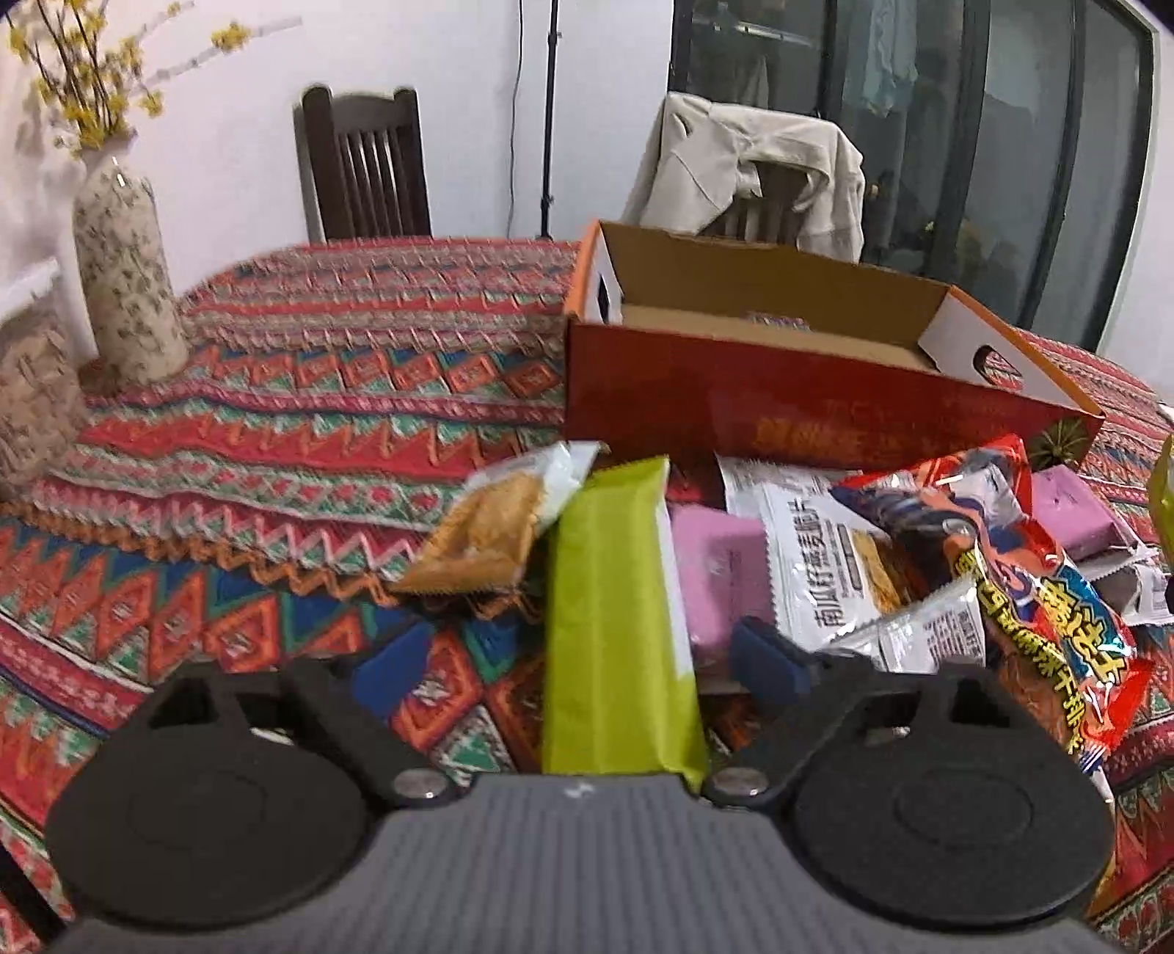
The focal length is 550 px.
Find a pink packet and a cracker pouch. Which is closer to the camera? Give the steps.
Pink packet: pixel (723, 571), depth ≈ 17.7 cm
Cracker pouch: pixel (621, 710), depth ≈ 12.9 cm
Depths: 12.9 < 17.7
Answer: cracker pouch
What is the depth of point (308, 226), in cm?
68.8
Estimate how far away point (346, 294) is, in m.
0.446
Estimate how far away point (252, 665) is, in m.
0.159
